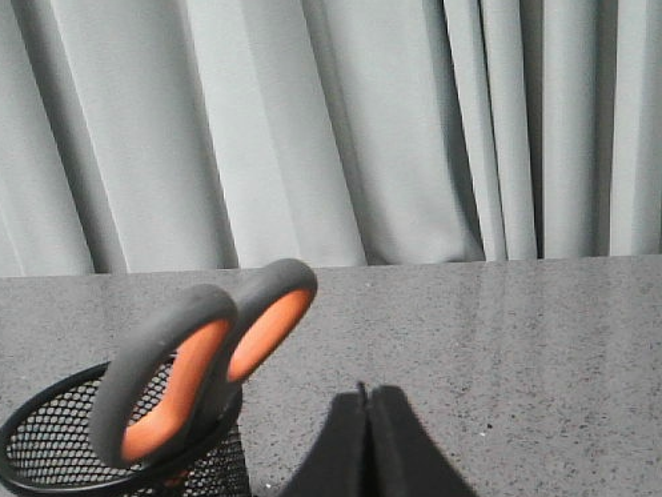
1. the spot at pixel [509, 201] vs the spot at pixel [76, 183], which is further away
the spot at pixel [76, 183]
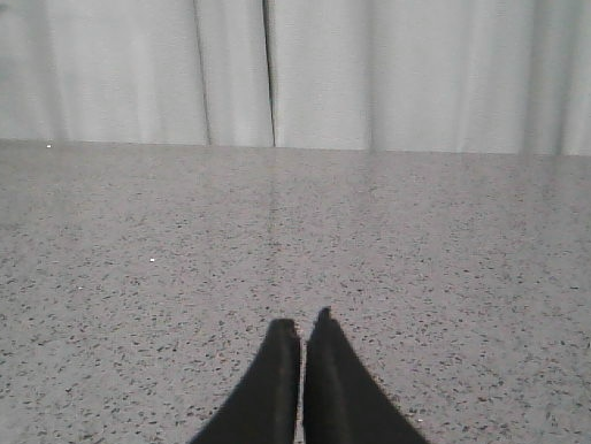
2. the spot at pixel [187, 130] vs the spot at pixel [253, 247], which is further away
the spot at pixel [187, 130]
